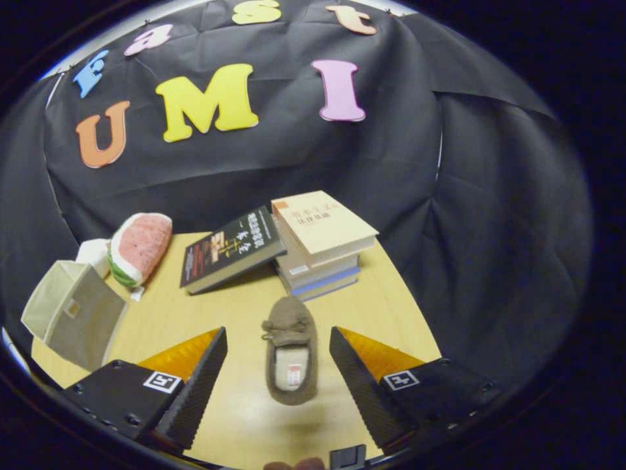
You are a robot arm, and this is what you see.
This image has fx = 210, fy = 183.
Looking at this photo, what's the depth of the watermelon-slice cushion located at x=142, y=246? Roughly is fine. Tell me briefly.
423 mm.
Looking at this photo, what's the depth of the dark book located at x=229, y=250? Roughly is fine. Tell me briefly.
441 mm.
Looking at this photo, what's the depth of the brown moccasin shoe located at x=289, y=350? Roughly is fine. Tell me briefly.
290 mm.
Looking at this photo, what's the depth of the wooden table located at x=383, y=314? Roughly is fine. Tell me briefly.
386 mm.
